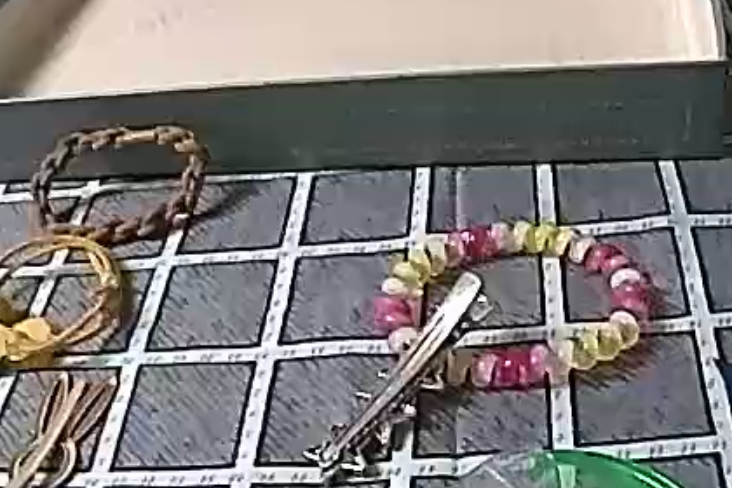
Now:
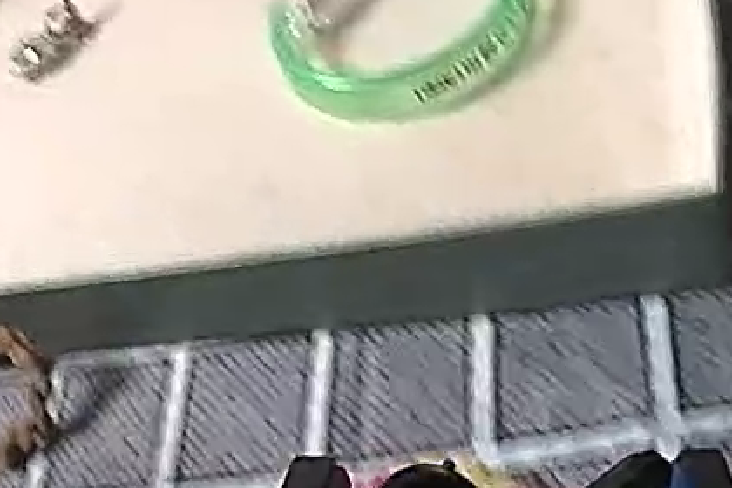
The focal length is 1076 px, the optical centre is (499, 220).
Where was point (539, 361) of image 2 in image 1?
[587, 186]
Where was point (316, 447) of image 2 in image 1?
[421, 223]
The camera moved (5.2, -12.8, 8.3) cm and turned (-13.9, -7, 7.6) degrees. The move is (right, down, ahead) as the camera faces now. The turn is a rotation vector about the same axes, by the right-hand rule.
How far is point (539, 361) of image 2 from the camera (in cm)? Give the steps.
Match in image 1: (587, 186)
Lens distortion: small
Corrected for the turn = (587, 186) rotated by (13.9, 7, -7.6) degrees = (704, -107)
Parallax in y = -107 − 361 = -468 px
Pixels from centre = -107 − 220 = -327 px
Depth = (focal length × move down − pixels from centre × move ahead) / parallax = (1076 × (-12.8) − (-327) × 8.3) / (-468) = (-13772.8 − (-2714.1)) / (-468) = -11058.7 / (-468) = 23.6 cm
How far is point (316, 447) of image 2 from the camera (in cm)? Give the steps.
Match in image 1: (421, 223)
Lens distortion: small
Corrected for the turn = (421, 223) rotated by (13.9, 7, -7.6) degrees = (536, -41)
Parallax in y = -41 − 447 = -488 px
Pixels from centre = -41 − 220 = -261 px
Depth = (focal length × move down − pixels from centre × move ahead) / parallax = (1076 × (-12.8) − (-261) × 8.3) / (-488) = (-13772.8 − (-2166.3)) / (-488) = -11606.5 / (-488) = 23.8 cm
